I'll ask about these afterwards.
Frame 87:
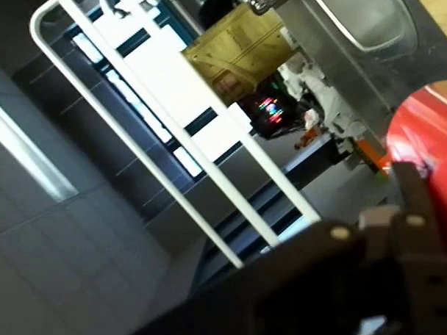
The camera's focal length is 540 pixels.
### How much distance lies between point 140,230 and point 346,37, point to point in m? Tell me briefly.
Estimated: 4.87 meters.

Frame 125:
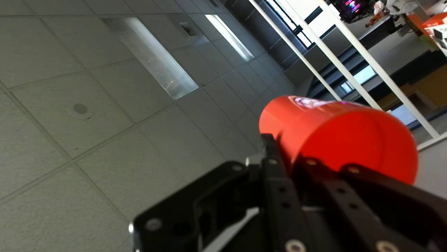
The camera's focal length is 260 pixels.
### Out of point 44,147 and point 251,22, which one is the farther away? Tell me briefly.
Point 251,22.

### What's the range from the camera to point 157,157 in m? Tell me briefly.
Around 2.06 meters.

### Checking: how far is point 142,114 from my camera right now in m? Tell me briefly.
Somewhere near 2.22 meters.

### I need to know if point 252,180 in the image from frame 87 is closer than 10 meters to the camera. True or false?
True

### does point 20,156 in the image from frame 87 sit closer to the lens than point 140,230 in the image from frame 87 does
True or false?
True

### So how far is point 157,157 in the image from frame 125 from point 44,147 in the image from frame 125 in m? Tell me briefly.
~0.76 meters

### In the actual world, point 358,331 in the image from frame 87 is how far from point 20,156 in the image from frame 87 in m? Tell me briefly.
It's about 4.94 meters.

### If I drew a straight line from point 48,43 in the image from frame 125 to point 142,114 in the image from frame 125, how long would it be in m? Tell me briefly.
Approximately 0.89 meters.

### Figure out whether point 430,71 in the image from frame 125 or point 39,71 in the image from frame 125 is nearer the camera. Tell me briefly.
It's point 39,71 in the image from frame 125.

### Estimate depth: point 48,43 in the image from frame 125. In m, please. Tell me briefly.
The depth is 2.01 meters.

